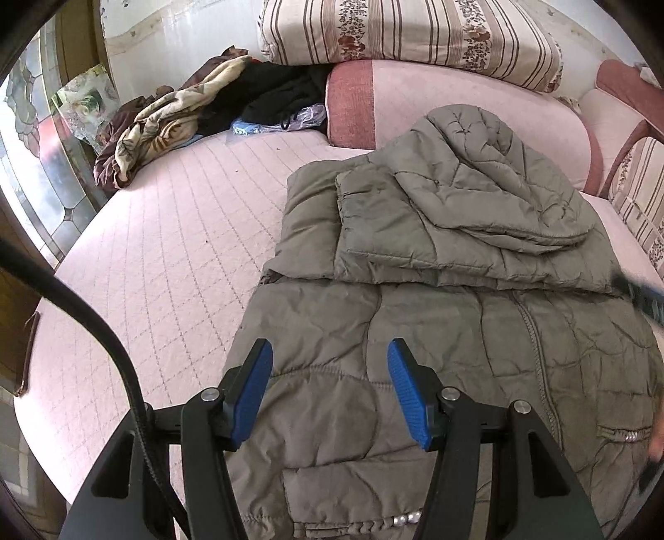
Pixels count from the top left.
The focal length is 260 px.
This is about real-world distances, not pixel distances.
The Euclidean distance from the spot at (475, 293) to the spot at (453, 276) measures 3.0 cm.
Of the spot at (455, 138) and the spot at (277, 196), nearest the camera position is the spot at (455, 138).
Measured in 3D, the distance from the spot at (261, 180) to the spot at (455, 138) is 29.9 cm.
In the real scene, the spot at (405, 182) and the spot at (277, 196) are separated by 21.3 cm, point to point.
The estimated depth of the spot at (453, 276) from the camera is 19.3 cm.
Of the spot at (354, 62) and the spot at (405, 182), the one with the larger depth is the spot at (354, 62).
Out of the spot at (261, 180) and the spot at (475, 293), the one further from the camera is the spot at (261, 180).
